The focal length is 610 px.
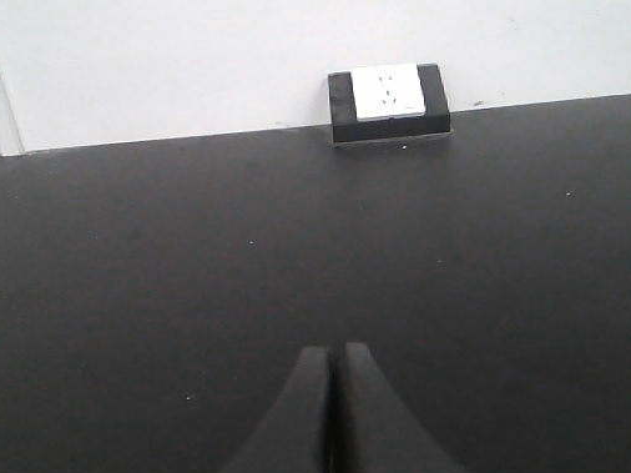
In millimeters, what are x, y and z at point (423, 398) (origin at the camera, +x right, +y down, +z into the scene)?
(60, 90, 341)

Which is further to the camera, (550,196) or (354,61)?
(354,61)

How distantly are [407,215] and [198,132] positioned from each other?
1.318 feet

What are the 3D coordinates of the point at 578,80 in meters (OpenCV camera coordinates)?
(0.356, -0.212, 0.828)

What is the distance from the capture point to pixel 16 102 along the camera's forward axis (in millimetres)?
809

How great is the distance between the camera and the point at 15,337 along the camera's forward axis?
0.430 metres

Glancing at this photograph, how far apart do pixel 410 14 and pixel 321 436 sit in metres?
0.776

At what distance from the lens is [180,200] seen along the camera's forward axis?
63.5 cm

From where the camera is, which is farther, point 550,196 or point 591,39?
point 591,39

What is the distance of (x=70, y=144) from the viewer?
84.2 cm

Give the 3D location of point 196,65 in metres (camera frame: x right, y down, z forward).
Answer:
(-0.155, -0.224, 0.808)

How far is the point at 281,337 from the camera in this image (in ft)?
1.325

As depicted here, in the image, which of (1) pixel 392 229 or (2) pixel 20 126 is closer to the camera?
(1) pixel 392 229

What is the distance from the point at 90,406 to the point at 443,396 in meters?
0.201

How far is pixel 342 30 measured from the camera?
79.3cm

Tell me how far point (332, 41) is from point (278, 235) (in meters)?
0.365

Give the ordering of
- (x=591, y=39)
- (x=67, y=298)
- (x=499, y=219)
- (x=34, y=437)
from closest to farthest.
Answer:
(x=34, y=437)
(x=67, y=298)
(x=499, y=219)
(x=591, y=39)

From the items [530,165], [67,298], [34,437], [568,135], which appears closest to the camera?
[34,437]

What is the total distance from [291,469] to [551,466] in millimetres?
258

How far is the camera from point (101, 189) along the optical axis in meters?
0.683

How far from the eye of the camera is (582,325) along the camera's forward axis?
385 mm

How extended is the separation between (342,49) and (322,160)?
184 millimetres

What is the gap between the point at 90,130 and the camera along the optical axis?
0.840m
